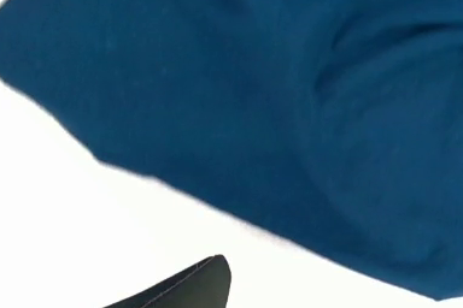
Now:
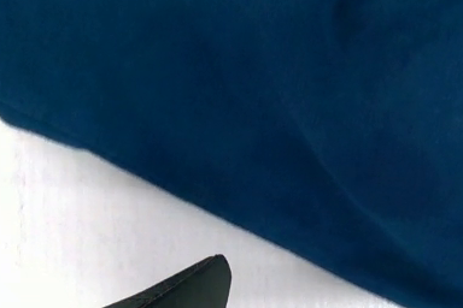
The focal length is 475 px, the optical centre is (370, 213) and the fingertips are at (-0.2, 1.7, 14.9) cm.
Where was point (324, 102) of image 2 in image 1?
[311, 142]
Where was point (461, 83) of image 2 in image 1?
[396, 128]
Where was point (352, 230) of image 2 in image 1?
[332, 224]
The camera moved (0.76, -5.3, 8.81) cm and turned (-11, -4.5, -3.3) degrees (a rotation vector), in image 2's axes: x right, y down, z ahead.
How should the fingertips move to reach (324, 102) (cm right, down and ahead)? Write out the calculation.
Match in image 1: (311, 142)
Lens distortion: small
Corrected for the turn = (311, 142) rotated by (11, 4.5, 3.3) degrees = (354, 43)
Disparity in y = 43 - 102 = -59 px
Pixels from centre = 43 - 213 = -170 px
Depth = (focal length * move down - pixels from centre * move ahead) / disparity = (475 * (-5.3) - (-170) * 8.81) / (-59) = (-2517.5 - (-1497.7)) / (-59) = -1019.8 / (-59) = 17.3 cm
Right of the camera = (x - centre x) * depth / focal length = (324 - 370) * 17.3 / 475 = -1.7 cm
Down from the camera = (y - centre y) * depth / focal length = (102 - 213) * 17.3 / 475 = -4.0 cm
From the fingertips = (right, down, depth) - fingertips = (-1.7, -4.0, 17.3) - (-0.2, 1.7, 14.9) = (-1.5, -5.7, 2.4) cm
Between the fingers? no
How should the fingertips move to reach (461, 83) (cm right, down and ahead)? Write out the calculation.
Match in image 1: (396, 128)
Lens distortion: small
Corrected for the turn = (396, 128) rotated by (11, 4.5, 3.3) degrees = (444, 31)
Disparity in y = 31 - 83 = -52 px
Pixels from centre = 31 - 213 = -182 px
Depth = (focal length * move down - pixels from centre * move ahead) / disparity = (475 * (-5.3) - (-182) * 8.81) / (-52) = (-2517.5 - (-1603.42)) / (-52) = -914.08 / (-52) = 17.6 cm
Right of the camera = (x - centre x) * depth / focal length = (461 - 370) * 17.6 / 475 = 3.4 cm
Down from the camera = (y - centre y) * depth / focal length = (83 - 213) * 17.6 / 475 = -4.8 cm
From the fingertips = (right, down, depth) - fingertips = (3.4, -4.8, 17.6) - (-0.2, 1.7, 14.9) = (3.6, -6.5, 2.7) cm
Between the fingers? no
